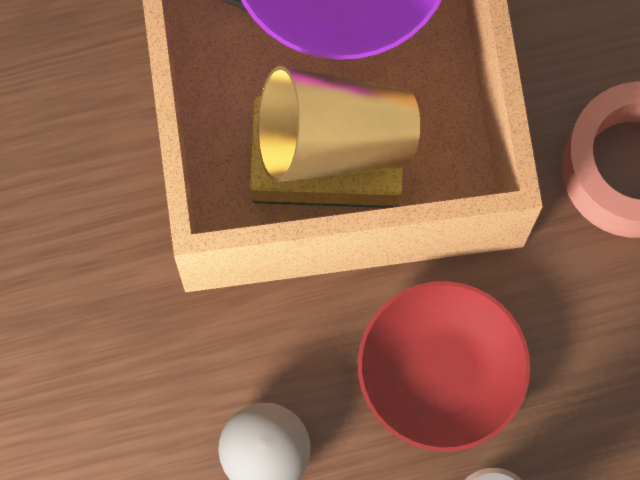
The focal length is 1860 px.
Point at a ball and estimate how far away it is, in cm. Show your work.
Position in the image: (264, 444)
Edge pixels: (219, 441), (309, 441)
Span in pixels = 309 − 219 = 90 px
True span ≈ 6.5 cm
Depth = focal length × true span / span in pixels = 1860 × 6.5 / 90 = 134.3 cm
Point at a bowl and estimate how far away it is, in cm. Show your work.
Position in the image: (443, 366)
Edge pixels: (383, 305), (504, 427)
Span in pixels = √((504 − 383)² + (427 − 305)²) = 172 px
True span ≈ 12.6 cm
Depth = focal length × true span / span in pixels = 1860 × 12.6 / 172 = 136.3 cm
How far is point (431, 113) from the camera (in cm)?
144.1
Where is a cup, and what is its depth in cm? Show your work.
Position in the image: (333, 125)
Edge pixels: (258, 124), (419, 124)
Span in pixels = 419 − 258 = 161 px
True span ≈ 12.0 cm
Depth = focal length × true span / span in pixels = 1860 × 12.0 / 161 = 138.6 cm
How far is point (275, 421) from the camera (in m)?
1.324
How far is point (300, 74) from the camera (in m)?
1.313
